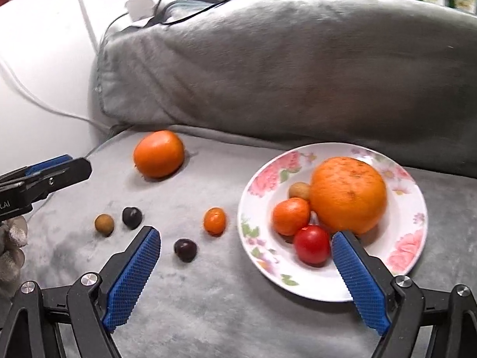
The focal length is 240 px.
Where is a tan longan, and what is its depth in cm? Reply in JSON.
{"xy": [104, 224], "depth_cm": 25.9}
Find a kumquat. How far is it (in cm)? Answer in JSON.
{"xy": [214, 221], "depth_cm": 23.5}
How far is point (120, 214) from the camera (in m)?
0.290
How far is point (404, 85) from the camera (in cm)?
19.5
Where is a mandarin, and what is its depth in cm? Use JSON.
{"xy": [290, 217], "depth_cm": 20.1}
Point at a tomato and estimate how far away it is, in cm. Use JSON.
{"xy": [312, 245], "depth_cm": 18.0}
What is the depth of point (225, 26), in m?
0.245
